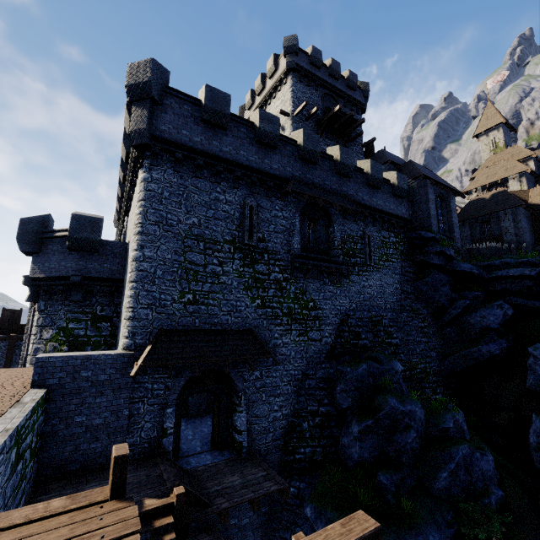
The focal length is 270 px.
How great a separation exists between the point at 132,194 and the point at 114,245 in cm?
318

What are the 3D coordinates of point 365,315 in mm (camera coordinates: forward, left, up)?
(17359, -6157, -2957)

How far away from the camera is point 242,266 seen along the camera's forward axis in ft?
45.1

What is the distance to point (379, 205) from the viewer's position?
65.1 ft

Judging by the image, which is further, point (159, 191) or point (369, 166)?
point (369, 166)

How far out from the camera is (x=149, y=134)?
11891 millimetres

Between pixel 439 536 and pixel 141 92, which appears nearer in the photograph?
pixel 439 536

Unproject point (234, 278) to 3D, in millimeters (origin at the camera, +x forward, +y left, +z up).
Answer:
(13414, 1782, -398)

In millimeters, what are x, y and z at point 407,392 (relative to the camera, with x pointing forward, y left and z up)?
(16188, -8220, -7360)

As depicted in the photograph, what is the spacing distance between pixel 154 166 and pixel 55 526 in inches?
486

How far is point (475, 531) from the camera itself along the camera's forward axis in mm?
10219

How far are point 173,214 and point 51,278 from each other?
25.6 feet

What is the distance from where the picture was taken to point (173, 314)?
11680 mm

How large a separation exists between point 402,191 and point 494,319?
37.4ft

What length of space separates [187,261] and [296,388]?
8.64 m

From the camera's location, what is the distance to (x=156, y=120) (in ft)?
40.0

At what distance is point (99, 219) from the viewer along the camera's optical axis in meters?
14.2

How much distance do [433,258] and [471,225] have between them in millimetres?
14937

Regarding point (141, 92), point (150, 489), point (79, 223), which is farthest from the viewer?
point (79, 223)

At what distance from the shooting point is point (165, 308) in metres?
11.6

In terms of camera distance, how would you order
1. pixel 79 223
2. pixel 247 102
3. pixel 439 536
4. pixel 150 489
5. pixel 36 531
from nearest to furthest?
pixel 36 531
pixel 150 489
pixel 439 536
pixel 79 223
pixel 247 102

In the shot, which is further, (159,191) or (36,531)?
(159,191)

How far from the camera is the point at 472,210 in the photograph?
31156mm
